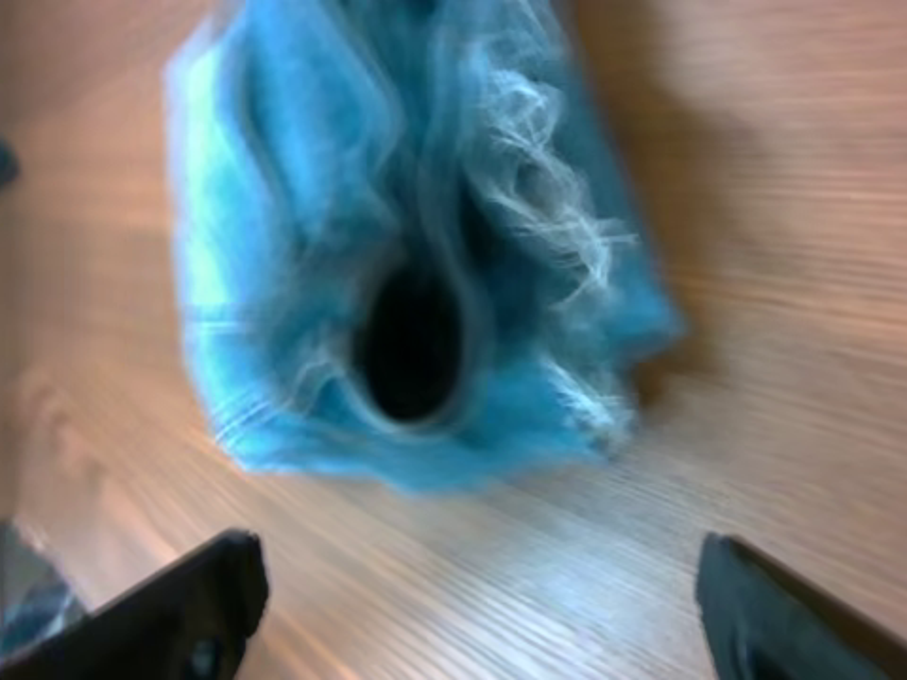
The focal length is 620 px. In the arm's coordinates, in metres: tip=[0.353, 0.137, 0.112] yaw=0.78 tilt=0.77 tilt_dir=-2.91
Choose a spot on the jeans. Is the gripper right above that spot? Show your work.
Jeans: pixel (395, 248)
Going straight down, the gripper lands at: (734, 437)
Error right in the picture ≈ -0.083 m
Error up in the picture ≈ 0.057 m
Picture right, in the arm's axes = (cos(yaw), sin(yaw)) = (cos(0.78), sin(0.78)) = (0.711, 0.703)
Picture up, in the arm's axes = (-sin(yaw), cos(yaw)) = (-0.703, 0.711)
Move = error right × picture right + error up × picture up = -0.083 × (0.711, 0.703) + 0.057 × (-0.703, 0.711) = (-0.099, -0.018) m
New position = tip + move = (0.353, 0.137) + (-0.099, -0.018) = (0.254, 0.119) m
Length of the move = √((-0.099)² + (-0.018)²) = 0.101 m
Lined up (within 0.02 m)? 0.101 ≥ 0.02, so no
